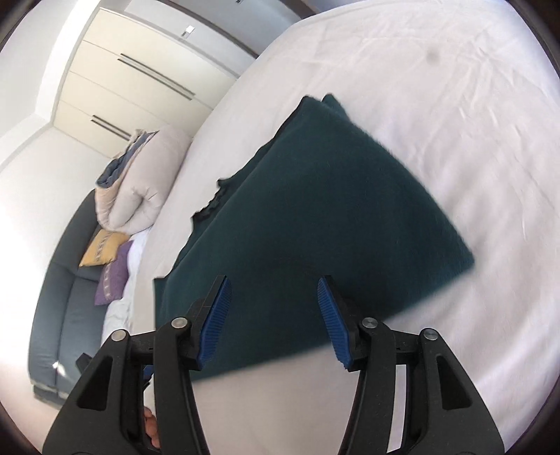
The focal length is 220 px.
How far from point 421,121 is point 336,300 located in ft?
0.470

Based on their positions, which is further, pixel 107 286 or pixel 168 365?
pixel 107 286

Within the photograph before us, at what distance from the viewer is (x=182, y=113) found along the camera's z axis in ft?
6.502

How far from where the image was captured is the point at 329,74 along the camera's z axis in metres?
0.249

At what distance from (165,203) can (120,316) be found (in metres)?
0.681

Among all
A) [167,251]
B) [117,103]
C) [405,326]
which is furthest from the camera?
[117,103]

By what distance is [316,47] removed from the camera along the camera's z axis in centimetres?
32.8

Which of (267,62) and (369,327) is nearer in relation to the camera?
(369,327)

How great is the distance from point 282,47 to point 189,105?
174.7 centimetres

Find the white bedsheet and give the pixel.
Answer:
[437,87]

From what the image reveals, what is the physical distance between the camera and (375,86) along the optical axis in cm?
17.2

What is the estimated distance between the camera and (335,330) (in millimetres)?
80

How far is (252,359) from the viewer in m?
0.160

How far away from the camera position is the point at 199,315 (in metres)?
0.082

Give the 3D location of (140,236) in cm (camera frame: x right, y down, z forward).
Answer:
(-84.8, 8.2, 119.8)

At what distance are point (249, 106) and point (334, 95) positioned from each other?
1.096 feet

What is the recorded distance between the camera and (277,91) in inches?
14.65

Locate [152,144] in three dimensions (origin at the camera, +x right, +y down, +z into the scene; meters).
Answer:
(-0.755, -0.496, 1.129)
